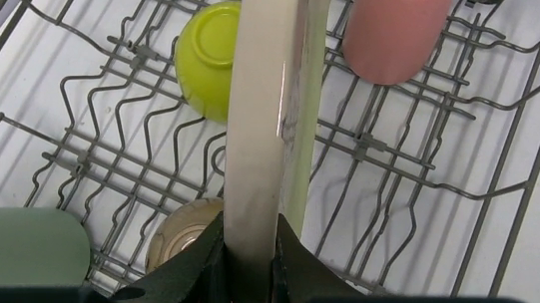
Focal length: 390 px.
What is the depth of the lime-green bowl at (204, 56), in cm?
32.5
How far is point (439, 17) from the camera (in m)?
0.278
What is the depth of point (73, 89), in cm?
38.4
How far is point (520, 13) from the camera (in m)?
0.367
